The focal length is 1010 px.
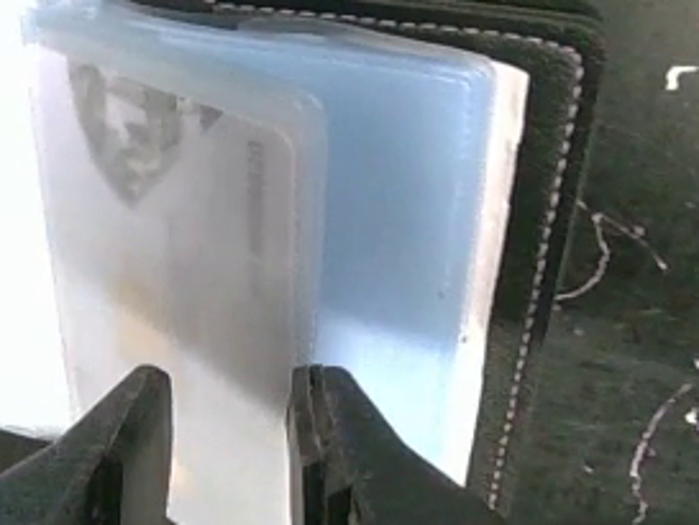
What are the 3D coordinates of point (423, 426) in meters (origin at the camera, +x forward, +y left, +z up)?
(0.181, -0.013, -0.029)

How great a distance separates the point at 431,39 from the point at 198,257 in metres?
0.048

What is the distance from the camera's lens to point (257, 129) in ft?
0.452

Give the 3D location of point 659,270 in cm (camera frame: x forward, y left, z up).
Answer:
(16.6, -5.0, -0.1)

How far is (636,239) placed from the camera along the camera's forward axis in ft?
0.537

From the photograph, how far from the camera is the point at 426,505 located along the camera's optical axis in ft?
0.297

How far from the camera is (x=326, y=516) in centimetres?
9.2

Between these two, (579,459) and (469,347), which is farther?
(579,459)

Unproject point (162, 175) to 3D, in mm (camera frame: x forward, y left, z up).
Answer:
(153, 29, 13)

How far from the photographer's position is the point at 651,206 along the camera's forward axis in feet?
0.526

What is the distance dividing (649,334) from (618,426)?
21mm

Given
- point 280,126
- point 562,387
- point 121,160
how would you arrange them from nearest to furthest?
point 280,126 → point 121,160 → point 562,387

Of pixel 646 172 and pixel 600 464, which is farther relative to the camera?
pixel 600 464

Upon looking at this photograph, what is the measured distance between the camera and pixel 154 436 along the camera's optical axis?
12.7 cm

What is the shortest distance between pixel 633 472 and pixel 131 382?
4.01 inches

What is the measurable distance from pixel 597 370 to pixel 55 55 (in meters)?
0.106

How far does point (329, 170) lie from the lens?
154mm

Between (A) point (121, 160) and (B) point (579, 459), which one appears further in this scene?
(B) point (579, 459)

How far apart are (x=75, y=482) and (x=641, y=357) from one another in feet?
0.366

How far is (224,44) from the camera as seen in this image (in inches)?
5.89

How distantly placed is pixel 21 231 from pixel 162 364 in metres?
0.036

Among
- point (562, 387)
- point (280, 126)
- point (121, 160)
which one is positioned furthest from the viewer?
point (562, 387)

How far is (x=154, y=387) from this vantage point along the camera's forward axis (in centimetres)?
13.2
